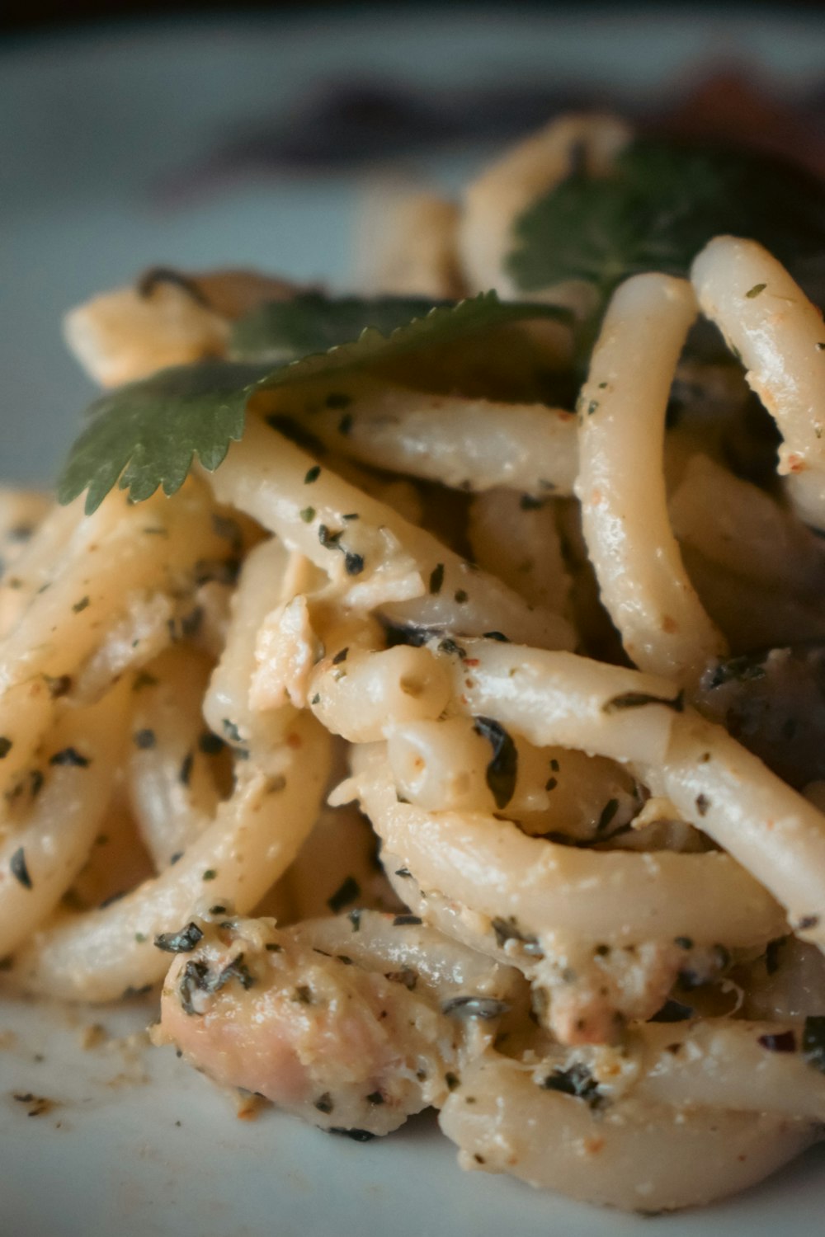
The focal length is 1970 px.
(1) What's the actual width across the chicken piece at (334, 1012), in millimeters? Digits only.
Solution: 13
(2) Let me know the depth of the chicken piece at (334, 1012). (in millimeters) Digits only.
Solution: 116
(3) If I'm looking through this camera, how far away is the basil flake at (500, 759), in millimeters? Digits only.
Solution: 117
